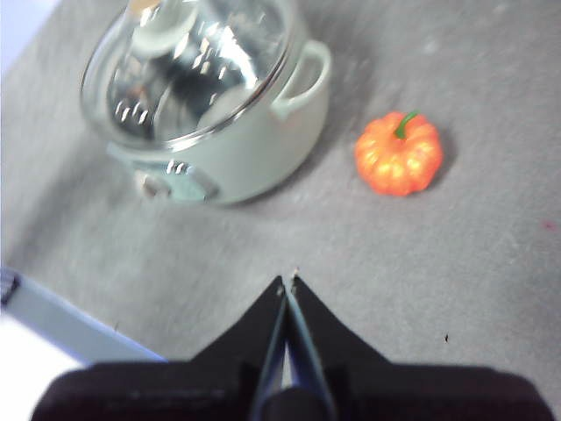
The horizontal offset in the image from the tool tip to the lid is 13.5 centimeters left.
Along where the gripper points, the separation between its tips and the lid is 41.1 centimeters.
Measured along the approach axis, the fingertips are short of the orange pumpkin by 24.4 centimeters.
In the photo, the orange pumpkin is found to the right of the gripper.
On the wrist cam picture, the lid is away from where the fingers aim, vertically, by 6.0 centimeters up.
